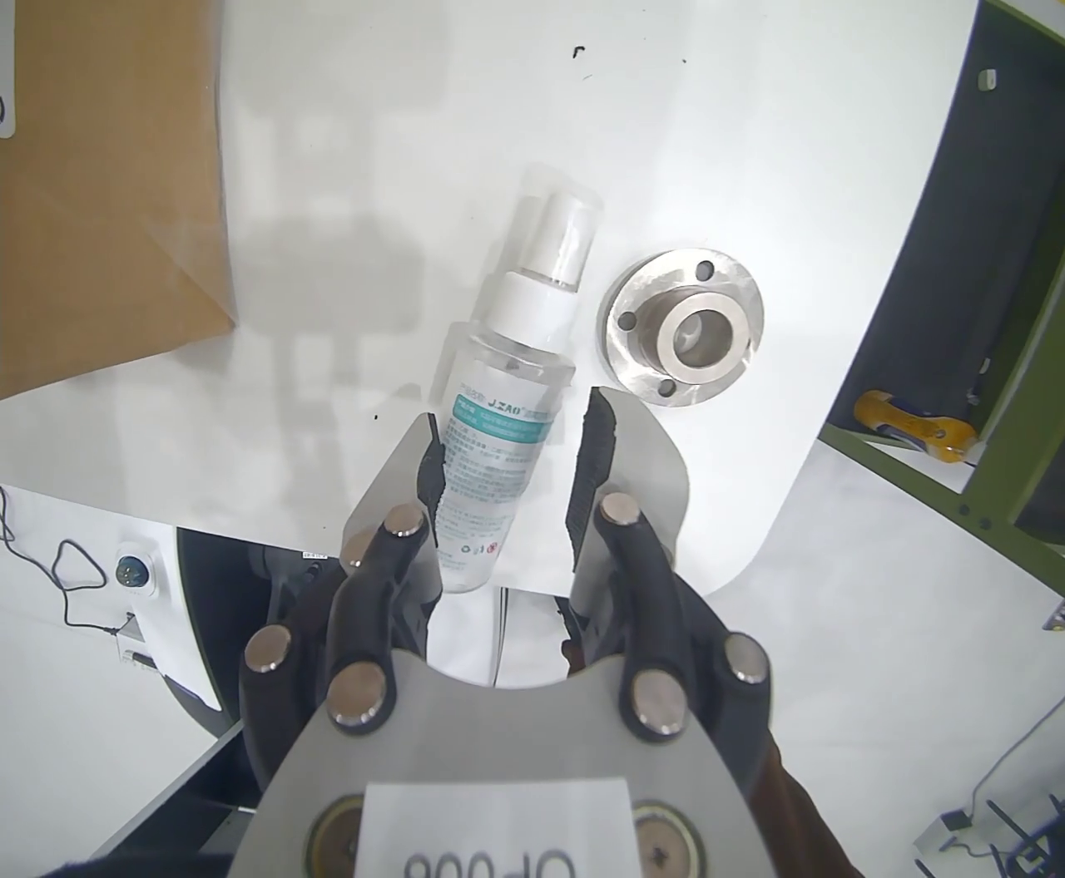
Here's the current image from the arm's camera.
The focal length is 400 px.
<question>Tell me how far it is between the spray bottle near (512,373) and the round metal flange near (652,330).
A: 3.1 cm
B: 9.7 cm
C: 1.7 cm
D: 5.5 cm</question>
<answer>D</answer>
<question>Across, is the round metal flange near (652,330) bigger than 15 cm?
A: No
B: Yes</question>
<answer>A</answer>
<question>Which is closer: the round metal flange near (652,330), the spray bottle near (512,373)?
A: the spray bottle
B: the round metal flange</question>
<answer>A</answer>
